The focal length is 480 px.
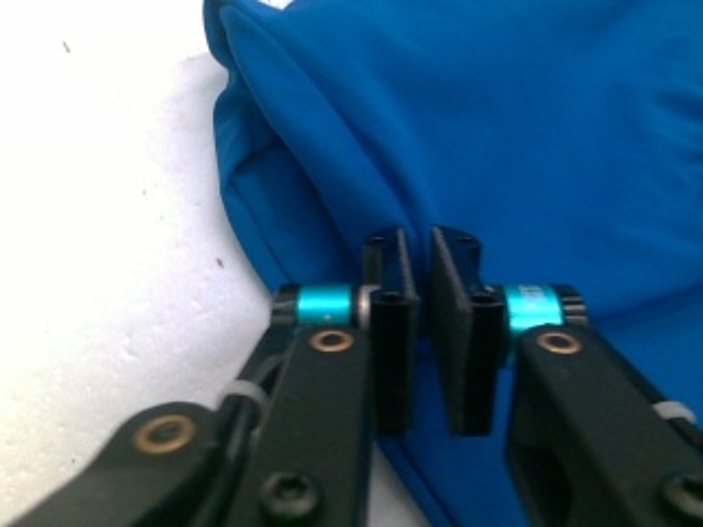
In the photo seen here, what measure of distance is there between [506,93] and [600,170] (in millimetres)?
36

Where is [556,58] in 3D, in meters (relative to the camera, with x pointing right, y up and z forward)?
(0.070, 0.070, 0.157)

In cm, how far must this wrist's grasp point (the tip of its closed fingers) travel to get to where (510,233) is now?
2.7

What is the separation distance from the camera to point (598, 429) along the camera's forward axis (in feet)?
0.181

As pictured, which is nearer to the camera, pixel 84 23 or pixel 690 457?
pixel 690 457

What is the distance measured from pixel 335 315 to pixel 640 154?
0.110 metres

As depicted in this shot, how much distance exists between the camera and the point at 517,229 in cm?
11.5

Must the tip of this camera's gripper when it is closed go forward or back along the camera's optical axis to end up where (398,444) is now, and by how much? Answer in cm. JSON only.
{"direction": "back", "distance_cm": 2.7}

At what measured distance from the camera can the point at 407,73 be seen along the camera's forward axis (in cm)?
13.2

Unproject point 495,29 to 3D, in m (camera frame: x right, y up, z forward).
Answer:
(0.048, 0.079, 0.157)

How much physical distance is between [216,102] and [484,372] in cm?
10.4

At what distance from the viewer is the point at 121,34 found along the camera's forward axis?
0.150 metres

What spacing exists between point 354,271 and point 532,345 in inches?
1.66

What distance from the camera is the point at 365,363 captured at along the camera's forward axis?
6.9cm

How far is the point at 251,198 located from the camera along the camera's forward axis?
10.6 centimetres

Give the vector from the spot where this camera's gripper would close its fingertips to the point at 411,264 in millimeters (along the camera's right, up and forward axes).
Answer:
(-4, 6, -20)

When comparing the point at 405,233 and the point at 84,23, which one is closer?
the point at 405,233

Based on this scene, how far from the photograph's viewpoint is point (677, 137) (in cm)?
14.2

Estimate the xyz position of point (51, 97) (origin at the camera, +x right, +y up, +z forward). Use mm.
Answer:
(-83, 46, 134)

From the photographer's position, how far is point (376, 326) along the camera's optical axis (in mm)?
82

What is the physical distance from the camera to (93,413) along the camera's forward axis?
0.097 m

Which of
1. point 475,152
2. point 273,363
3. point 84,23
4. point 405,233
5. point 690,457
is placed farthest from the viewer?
point 84,23

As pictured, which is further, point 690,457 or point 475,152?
point 475,152

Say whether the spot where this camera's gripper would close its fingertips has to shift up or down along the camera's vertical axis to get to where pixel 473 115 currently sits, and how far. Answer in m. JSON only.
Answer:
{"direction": "up", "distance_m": 0.048}

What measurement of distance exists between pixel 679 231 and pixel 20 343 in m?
0.157

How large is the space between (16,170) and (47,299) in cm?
3.9

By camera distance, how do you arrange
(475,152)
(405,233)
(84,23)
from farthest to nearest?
1. (84,23)
2. (475,152)
3. (405,233)
